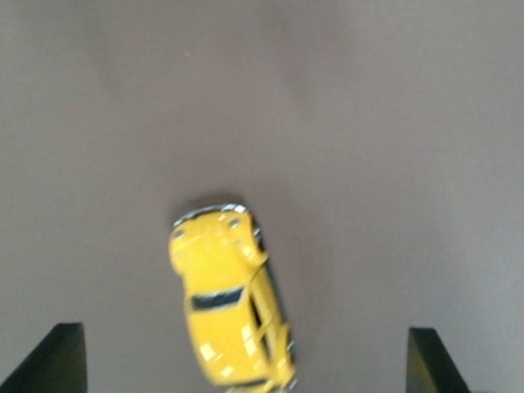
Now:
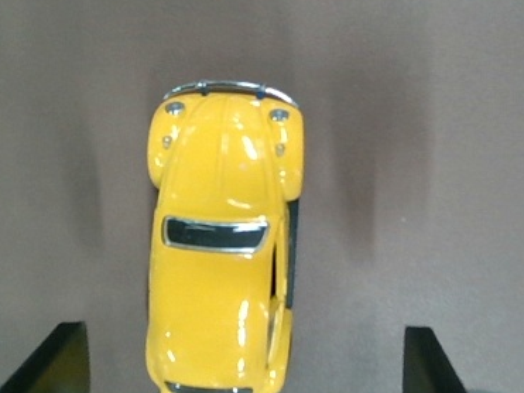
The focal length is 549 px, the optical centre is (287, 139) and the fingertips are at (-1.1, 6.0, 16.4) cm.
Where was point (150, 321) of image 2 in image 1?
[197, 354]
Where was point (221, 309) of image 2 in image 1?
[232, 339]
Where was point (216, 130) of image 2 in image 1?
[202, 241]
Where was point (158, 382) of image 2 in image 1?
[215, 387]
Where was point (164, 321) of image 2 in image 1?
[205, 353]
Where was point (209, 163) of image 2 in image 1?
[204, 260]
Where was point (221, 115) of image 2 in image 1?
[203, 231]
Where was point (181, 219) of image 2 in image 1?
[197, 296]
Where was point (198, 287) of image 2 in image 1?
[216, 330]
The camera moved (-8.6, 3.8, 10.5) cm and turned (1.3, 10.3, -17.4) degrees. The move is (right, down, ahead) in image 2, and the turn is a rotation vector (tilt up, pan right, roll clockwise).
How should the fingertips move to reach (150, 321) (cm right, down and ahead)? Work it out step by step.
Same point in image 1: (197, 354)
Lens distortion: small
Corrected for the turn = (197, 354) rotated by (-1.3, -10.3, 17.4) degrees = (24, 327)
Disparity in x = 24 - 150 = -126 px
Pixels from centre = 24 - 287 = -263 px
Depth = (focal length × move right - pixels from centre × move ahead) / disparity = (549 × (-8.6) - (-263) × 10.5) / (-126) = (-4721.4 - (-2761.5)) / (-126) = -1959.9 / (-126) = 15.6 cm
Right of the camera = (x - centre x) × depth / focal length = (150 - 287) × 15.6 / 549 = -3.9 cm
Down from the camera = (y - centre y) × depth / focal length = (321 - 139) × 15.6 / 549 = 5.2 cm
From the fingertips = (right, down, depth) - fingertips = (-3.9, 5.2, 15.6) - (-1.1, 6.0, 16.4) = (-2.8, -0.8, -0.8) cm
Between the fingers? maybe
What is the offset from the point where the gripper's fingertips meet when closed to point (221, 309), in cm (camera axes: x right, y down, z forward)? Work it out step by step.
Same point in image 1: (232, 339)
Lens distortion: small
Corrected for the turn = (232, 339) rotated by (-1.3, -10.3, 17.4) degrees = (66, 320)
Disparity in x = 66 - 221 = -155 px
Pixels from centre = 66 - 287 = -221 px
Depth = (focal length × move right - pixels from centre × move ahead) / disparity = (549 × (-8.6) - (-221) × 10.5) / (-155) = (-4721.4 - (-2320.5)) / (-155) = -2400.9 / (-155) = 15.5 cm
Right of the camera = (x - centre x) × depth / focal length = (221 - 287) × 15.5 / 549 = -1.9 cm
Down from the camera = (y - centre y) × depth / focal length = (309 - 139) × 15.5 / 549 = 4.8 cm
From the fingertips = (right, down, depth) - fingertips = (-1.9, 4.8, 15.5) - (-1.1, 6.0, 16.4) = (-0.8, -1.2, -0.9) cm
Between the fingers? maybe
